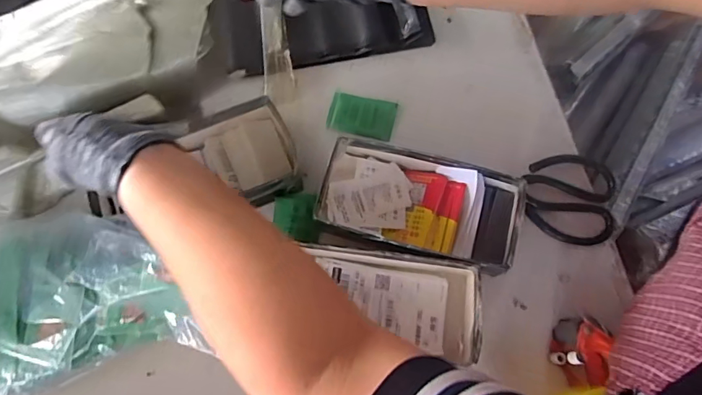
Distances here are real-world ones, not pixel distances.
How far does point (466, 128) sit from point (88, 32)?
0.430 m

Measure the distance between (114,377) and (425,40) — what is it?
546 millimetres

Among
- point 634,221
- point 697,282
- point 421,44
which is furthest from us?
point 634,221

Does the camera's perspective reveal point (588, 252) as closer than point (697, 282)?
No

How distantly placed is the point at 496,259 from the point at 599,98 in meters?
0.619

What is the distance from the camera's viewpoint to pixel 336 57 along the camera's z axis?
2.079 ft

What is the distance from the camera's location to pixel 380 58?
24.96 inches

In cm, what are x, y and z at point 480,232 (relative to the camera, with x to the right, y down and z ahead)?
(14.7, 4.0, 53.9)

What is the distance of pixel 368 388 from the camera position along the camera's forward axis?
0.882 ft

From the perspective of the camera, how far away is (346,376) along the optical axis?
0.892 ft

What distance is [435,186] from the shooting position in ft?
1.804

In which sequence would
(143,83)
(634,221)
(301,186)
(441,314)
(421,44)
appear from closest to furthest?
1. (143,83)
2. (441,314)
3. (301,186)
4. (421,44)
5. (634,221)

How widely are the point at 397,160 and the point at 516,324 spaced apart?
225 millimetres

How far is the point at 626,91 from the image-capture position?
0.961m

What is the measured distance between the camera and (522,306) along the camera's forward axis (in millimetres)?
527

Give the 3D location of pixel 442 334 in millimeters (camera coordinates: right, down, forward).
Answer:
(98, 145, 507)

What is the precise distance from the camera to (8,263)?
1.693 feet

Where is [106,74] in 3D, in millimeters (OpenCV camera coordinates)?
(-212, -106, 413)

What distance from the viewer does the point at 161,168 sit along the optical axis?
36.0 centimetres

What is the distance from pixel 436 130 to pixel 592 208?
20.5 centimetres

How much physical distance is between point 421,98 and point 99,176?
40.0 cm

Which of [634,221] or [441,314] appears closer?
[441,314]
